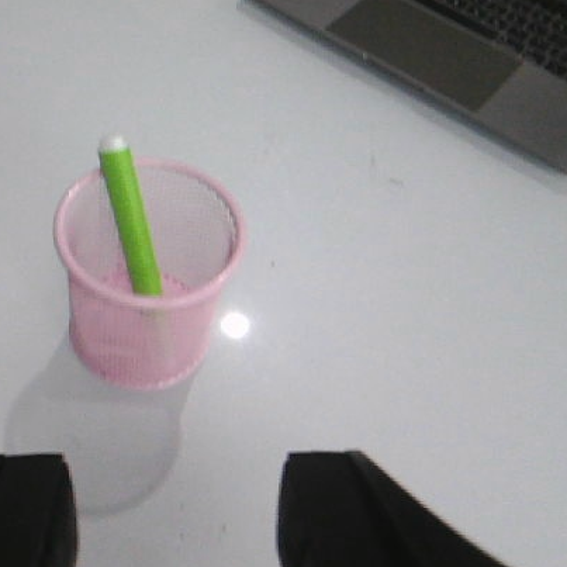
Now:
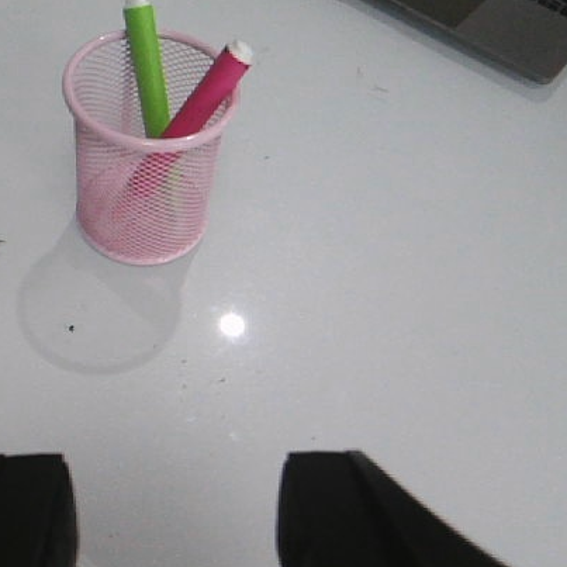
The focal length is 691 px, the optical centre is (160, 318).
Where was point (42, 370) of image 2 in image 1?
hidden
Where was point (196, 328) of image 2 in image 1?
[193, 465]
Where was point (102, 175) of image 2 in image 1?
[95, 315]
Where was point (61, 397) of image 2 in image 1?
hidden
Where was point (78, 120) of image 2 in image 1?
[69, 271]
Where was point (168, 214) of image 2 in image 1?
[166, 349]
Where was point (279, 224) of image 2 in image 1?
[284, 341]
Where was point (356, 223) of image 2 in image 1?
[366, 339]
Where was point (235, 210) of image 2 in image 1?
[238, 324]
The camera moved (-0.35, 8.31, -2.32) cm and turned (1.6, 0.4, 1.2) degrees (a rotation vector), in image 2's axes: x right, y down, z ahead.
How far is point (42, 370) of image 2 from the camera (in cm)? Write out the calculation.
Match in image 1: hidden, so can't triangulate
Depth ≈ 37.2 cm
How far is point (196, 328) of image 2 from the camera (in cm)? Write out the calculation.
Match in image 1: (193, 465)
Lens distortion: small
Corrected for the turn = (193, 465) rotated by (-1.6, -0.4, -1.2) degrees = (192, 485)
Shift in y = 485 − 328 = 157 px
Pixels from centre = 485 − 318 = 167 px
Depth = (focal length × move down − pixels from centre × move ahead) / shift = (691 × 8.31 − 167 × (-2.32)) / 157 = (5742.21 − (-387.44)) / 157 = 6129.65 / 157 = 39.0 cm
